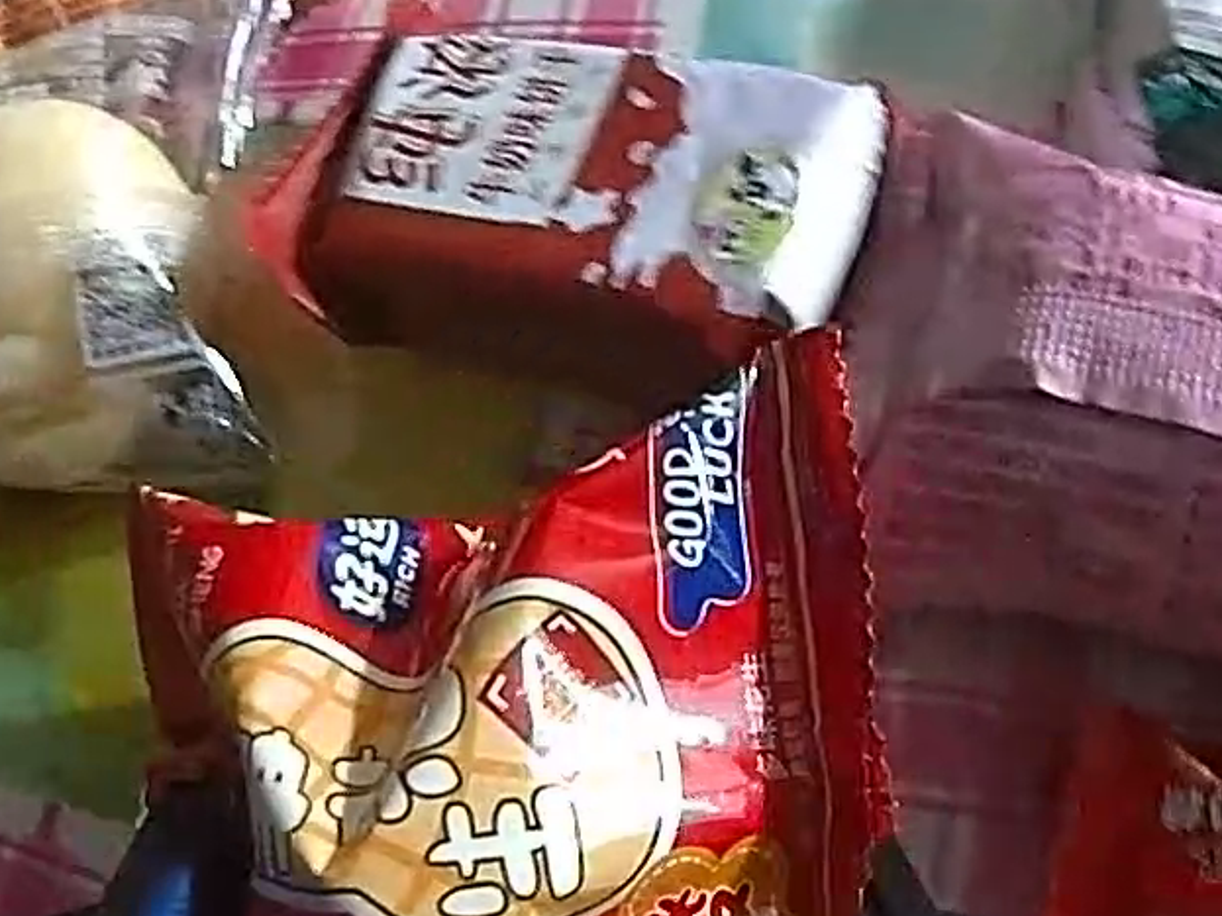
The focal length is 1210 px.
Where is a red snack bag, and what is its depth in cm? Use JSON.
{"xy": [561, 765], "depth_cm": 9.6}
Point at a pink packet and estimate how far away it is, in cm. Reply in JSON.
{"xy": [1183, 420], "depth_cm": 9.6}
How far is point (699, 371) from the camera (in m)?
0.133
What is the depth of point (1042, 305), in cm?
10.6
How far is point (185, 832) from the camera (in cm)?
9.5
